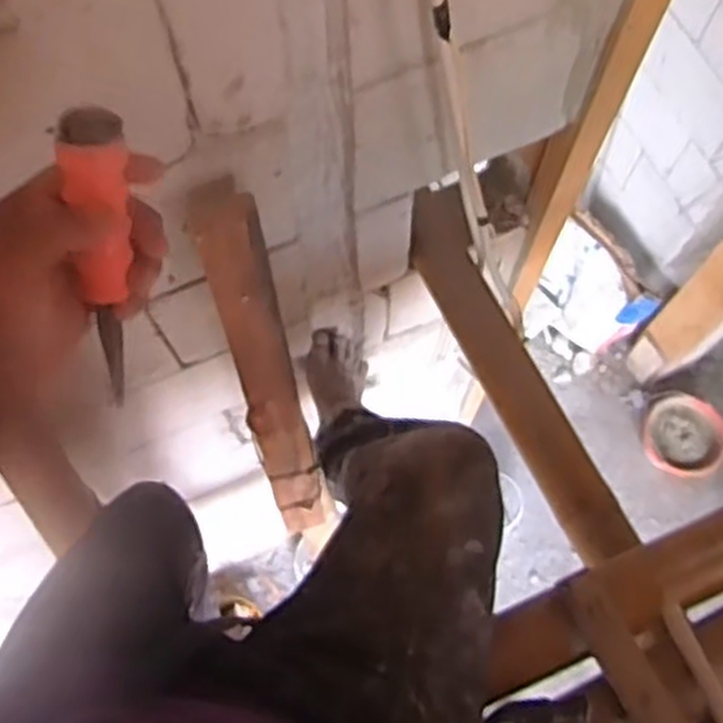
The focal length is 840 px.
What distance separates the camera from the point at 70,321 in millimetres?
446

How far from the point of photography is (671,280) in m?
2.183

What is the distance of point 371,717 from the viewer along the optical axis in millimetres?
573

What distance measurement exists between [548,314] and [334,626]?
1.965 meters

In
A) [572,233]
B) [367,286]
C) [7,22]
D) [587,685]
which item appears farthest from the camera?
[572,233]

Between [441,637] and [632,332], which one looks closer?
[441,637]

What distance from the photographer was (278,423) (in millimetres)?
851

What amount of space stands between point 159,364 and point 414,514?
381 millimetres

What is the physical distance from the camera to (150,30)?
0.500 m

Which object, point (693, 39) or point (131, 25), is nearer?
point (131, 25)

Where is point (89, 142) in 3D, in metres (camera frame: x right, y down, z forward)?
(-0.129, -0.104, 0.393)

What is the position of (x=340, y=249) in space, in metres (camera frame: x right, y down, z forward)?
(-0.023, -0.121, 0.896)

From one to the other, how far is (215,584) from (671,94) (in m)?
1.653

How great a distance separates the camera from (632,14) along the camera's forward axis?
703 millimetres

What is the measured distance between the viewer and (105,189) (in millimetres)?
414

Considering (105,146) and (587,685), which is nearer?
(105,146)

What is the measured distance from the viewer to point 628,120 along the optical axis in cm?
212.0

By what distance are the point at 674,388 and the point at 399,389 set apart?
4.163ft

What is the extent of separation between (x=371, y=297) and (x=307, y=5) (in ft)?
1.784

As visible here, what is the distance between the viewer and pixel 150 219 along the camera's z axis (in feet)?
1.436

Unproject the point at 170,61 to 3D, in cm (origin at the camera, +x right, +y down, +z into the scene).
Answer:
(-12.2, -19.2, 53.2)

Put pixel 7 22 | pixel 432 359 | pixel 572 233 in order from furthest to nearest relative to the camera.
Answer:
pixel 572 233, pixel 432 359, pixel 7 22

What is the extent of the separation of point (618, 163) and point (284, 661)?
1.945 metres
